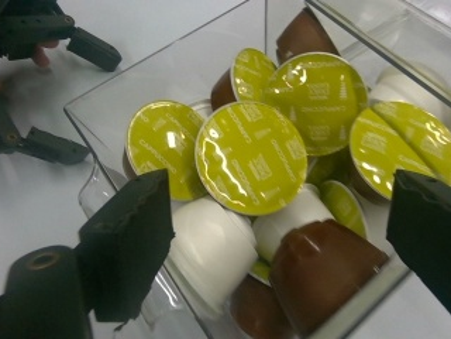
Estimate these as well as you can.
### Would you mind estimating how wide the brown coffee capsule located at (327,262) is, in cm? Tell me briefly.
4.0 cm

